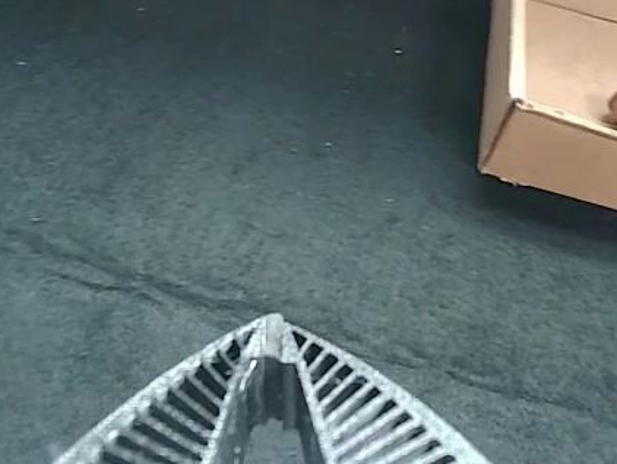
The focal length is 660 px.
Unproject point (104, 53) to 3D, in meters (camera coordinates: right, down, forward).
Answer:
(-0.083, -0.073, 0.275)

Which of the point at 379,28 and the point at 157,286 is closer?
the point at 157,286

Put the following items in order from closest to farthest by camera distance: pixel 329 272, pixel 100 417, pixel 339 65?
pixel 100 417
pixel 329 272
pixel 339 65

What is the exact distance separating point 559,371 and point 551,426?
0.069 feet

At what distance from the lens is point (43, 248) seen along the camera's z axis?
0.712 feet

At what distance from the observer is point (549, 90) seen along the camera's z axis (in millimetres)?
314

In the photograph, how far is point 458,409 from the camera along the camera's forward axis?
8.24 inches

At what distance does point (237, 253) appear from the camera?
22.9cm

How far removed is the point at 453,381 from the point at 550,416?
3.3 cm

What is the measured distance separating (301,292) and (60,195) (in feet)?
0.291

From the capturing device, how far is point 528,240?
0.840 feet

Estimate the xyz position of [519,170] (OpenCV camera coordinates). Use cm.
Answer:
(8.4, -2.4, 26.2)

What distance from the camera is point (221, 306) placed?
21.6cm

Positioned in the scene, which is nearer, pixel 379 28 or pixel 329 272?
pixel 329 272

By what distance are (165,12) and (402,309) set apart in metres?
0.172

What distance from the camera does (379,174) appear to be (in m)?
0.263

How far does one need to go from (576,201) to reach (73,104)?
0.205 m

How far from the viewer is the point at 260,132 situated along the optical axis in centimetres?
26.5

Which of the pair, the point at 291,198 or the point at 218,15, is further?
the point at 218,15

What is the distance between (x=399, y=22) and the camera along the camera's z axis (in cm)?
32.7

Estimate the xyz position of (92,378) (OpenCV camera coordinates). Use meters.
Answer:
(-0.062, 0.042, 0.195)

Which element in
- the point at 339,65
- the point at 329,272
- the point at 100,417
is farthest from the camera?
the point at 339,65

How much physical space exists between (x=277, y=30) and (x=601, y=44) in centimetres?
17.4
